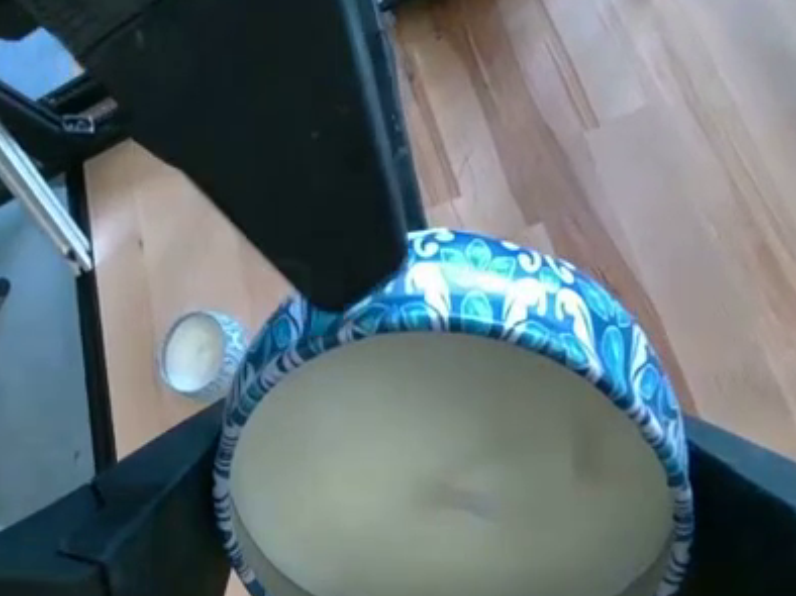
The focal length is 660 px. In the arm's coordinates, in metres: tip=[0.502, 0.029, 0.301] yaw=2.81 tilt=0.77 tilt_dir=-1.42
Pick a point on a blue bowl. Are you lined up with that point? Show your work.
Blue bowl: pixel (477, 287)
Going straight down, the gripper lands at: (451, 424)
Gap right in the picture ≈ 0.014 m
Gap up in the picture ≈ 0.012 m
Picture right, in the arm's axes = (cos(yaw), sin(yaw)) = (cos(2.81), sin(2.81)) = (-0.946, 0.326)
Picture up, in the arm's axes = (-sin(yaw), cos(yaw)) = (-0.326, -0.946)
Move = gap right · picture right + gap up · picture up = 0.014 · (-0.946, 0.326) + 0.012 · (-0.326, -0.946) = (-0.017, -0.007) m
Target = tip + move = (0.502, 0.029) + (-0.017, -0.007) = (0.485, 0.022) m
Distance to move = √((-0.017)² + (-0.007)²) = 0.018 m
Lined up (within 0.02 m)? 0.018 < 0.02, so yes
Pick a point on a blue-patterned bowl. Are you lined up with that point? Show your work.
Blue-patterned bowl: pixel (481, 380)
Going straight down, the gripper lands at: (451, 424)
Gap right in the picture ≈ 0.011 m
Gap up in the picture ≈ 0.003 m
Picture right, in the arm's axes = (cos(yaw), sin(yaw)) = (cos(2.81), sin(2.81)) = (-0.946, 0.326)
Picture up, in the arm's axes = (-sin(yaw), cos(yaw)) = (-0.326, -0.946)
Move = gap right · picture right + gap up · picture up = 0.011 · (-0.946, 0.326) + 0.003 · (-0.326, -0.946) = (-0.011, 0.001) m
Target = tip + move = (0.502, 0.029) + (-0.011, 0.001) = (0.491, 0.030) m
Distance to move = √((-0.011)² + 0.001²) = 0.011 m
Lined up (within 0.02 m)? 0.011 < 0.02, so yes
